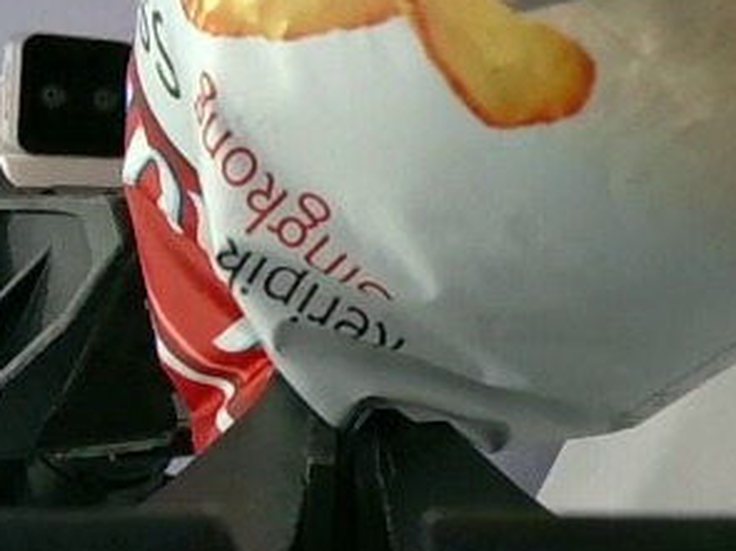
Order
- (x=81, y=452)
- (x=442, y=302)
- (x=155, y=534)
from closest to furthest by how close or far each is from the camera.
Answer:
(x=155, y=534)
(x=442, y=302)
(x=81, y=452)

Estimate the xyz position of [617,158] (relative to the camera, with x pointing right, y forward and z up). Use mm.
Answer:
(21, 81, 10)

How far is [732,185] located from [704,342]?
0.072ft

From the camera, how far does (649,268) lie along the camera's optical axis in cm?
8.9

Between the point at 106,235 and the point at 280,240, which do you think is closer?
the point at 280,240

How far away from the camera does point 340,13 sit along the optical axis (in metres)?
0.083

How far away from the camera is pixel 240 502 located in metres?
0.083

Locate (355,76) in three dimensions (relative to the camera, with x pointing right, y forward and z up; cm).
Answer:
(-0.1, 8.5, 1.8)

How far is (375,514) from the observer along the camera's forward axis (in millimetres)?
80

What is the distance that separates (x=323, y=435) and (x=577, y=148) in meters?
0.040

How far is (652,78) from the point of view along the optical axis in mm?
77

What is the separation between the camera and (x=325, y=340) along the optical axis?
3.99 inches

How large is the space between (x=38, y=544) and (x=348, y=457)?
2.46 inches

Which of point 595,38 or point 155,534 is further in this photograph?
point 595,38

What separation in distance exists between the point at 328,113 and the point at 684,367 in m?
0.045

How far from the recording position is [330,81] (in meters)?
0.086

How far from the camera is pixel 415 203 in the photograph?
0.090 meters

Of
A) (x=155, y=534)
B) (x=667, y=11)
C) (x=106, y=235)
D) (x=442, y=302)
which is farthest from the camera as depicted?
(x=106, y=235)

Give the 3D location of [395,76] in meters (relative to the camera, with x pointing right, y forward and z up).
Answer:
(0.002, 0.083, 0.017)

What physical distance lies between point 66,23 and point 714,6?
61.3cm

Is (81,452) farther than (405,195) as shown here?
Yes

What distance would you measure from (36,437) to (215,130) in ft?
0.529

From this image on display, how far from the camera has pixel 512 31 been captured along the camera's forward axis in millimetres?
77
